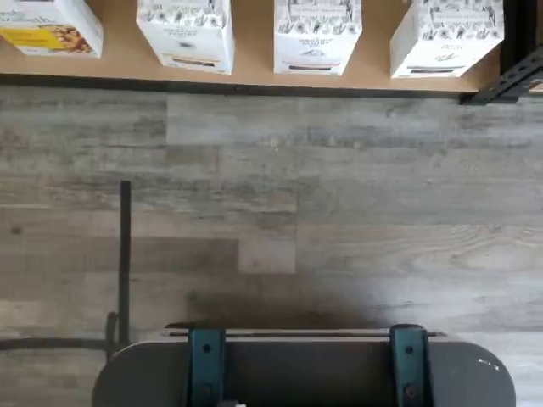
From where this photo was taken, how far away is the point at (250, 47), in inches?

I'd say 35.3 in.

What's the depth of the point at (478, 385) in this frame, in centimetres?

Roughly 62.5 cm from the viewpoint.

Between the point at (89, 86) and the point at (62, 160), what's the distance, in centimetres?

Best guess: 14.7 cm.

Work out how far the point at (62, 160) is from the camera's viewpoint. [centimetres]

It's about 95.1 cm away.

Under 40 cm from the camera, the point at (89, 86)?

No

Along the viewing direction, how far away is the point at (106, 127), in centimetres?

95.7 cm.

